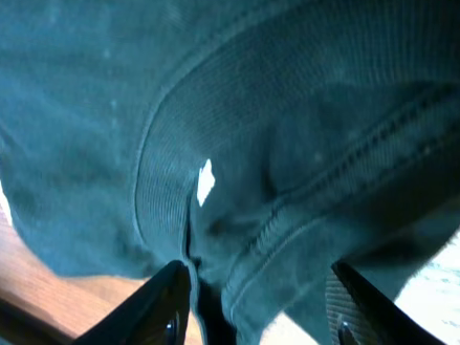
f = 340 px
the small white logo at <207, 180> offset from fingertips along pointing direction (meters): 0.026
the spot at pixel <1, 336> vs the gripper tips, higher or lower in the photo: lower
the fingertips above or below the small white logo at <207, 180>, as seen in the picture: below
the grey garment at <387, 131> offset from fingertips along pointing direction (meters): 0.014
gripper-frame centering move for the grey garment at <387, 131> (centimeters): right: 3.5; up: 3.9
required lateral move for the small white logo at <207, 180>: left
